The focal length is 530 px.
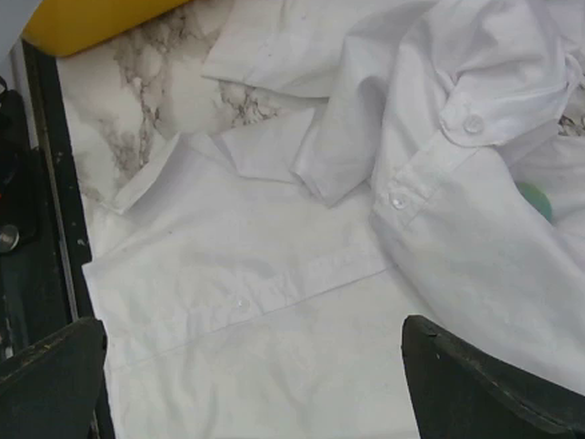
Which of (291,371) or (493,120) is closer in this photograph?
(493,120)

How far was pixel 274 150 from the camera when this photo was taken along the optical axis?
18.12 inches

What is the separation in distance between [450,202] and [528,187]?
9.9 centimetres

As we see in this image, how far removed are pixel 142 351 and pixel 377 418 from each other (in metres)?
0.201

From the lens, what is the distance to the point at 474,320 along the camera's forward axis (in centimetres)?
31.7

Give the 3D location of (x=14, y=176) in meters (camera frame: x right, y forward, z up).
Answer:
(-0.289, 0.535, 0.044)

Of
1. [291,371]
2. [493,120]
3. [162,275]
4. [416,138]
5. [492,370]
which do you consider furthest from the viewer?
[162,275]

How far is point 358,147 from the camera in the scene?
396 millimetres

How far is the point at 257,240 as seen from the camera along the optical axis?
17.19 inches

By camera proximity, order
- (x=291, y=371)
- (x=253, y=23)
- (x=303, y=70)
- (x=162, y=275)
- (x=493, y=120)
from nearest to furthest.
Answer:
(x=493, y=120) → (x=291, y=371) → (x=162, y=275) → (x=303, y=70) → (x=253, y=23)

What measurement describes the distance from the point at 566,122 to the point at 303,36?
23.7cm

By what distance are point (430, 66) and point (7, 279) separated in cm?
43.1

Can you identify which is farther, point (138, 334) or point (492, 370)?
point (138, 334)

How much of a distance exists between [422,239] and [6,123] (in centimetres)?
47.4

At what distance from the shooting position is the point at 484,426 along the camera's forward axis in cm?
9.0

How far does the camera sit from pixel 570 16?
0.435 meters

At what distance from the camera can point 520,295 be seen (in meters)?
0.301

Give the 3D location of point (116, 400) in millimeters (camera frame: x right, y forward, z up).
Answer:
(-146, 420, -151)

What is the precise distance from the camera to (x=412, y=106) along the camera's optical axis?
0.350m

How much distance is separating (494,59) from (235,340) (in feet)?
0.875

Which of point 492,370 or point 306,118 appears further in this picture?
point 306,118

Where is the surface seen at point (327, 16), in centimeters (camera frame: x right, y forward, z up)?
(3.2, 50.0, 18.6)

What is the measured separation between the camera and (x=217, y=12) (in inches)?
21.74
